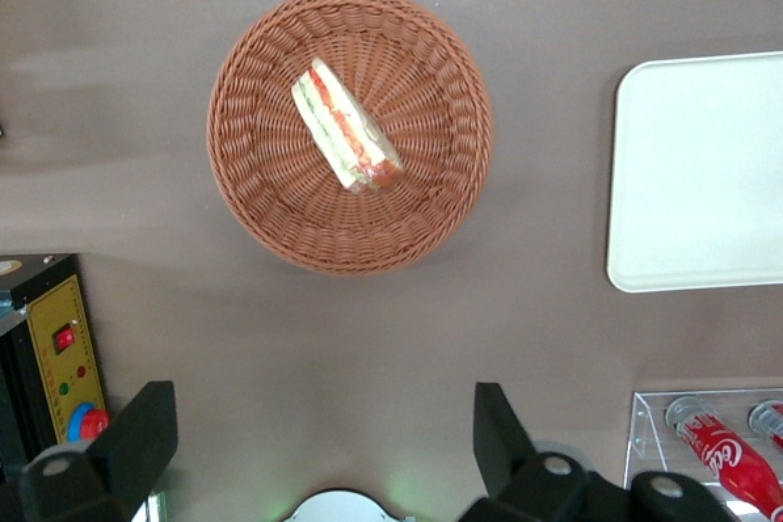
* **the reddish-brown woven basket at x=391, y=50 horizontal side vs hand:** right
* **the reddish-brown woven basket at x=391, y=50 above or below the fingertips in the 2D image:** above
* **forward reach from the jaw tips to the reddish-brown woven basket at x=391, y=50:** 0.404 m
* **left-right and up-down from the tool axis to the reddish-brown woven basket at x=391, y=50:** right: 0.040 m; up: 0.174 m
